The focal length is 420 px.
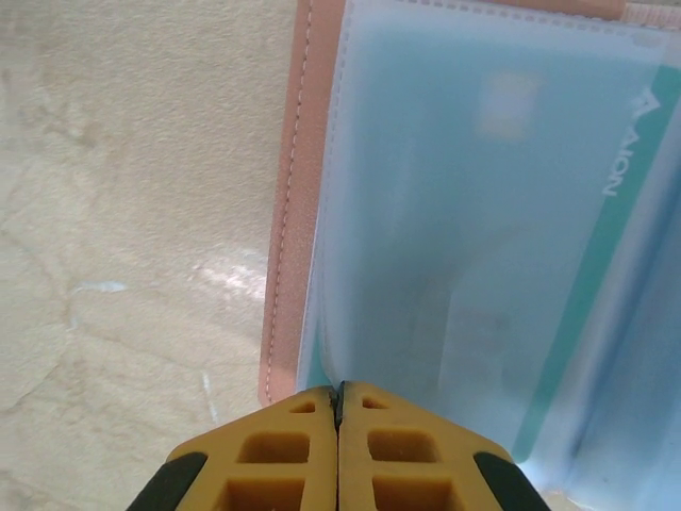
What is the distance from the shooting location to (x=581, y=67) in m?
0.08

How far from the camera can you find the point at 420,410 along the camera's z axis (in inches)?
3.04

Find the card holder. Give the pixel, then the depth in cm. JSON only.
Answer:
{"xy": [285, 213], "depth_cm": 10.1}

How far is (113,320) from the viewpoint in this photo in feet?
0.40

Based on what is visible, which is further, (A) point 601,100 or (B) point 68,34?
(B) point 68,34

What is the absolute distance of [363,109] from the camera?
0.299 ft

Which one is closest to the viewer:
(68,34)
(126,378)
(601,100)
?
(601,100)

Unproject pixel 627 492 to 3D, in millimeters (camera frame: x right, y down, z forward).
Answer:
(70, 58, 101)

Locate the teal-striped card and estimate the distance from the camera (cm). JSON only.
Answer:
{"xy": [592, 279], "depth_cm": 9.3}

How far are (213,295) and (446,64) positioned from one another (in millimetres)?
80

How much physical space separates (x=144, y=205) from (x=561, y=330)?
0.356 feet

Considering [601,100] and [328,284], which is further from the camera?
[328,284]

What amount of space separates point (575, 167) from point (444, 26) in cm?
3.9

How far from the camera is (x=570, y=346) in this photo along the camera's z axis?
0.10 meters

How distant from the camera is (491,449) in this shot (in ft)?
0.21

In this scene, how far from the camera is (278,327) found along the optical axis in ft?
0.36

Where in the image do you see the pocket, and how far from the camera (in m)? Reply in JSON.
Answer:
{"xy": [479, 192], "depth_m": 0.091}

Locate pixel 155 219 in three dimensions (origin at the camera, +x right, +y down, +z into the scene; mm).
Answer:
(-48, -9, 110)

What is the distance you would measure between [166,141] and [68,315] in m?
0.07

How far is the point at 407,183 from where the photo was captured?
94 millimetres
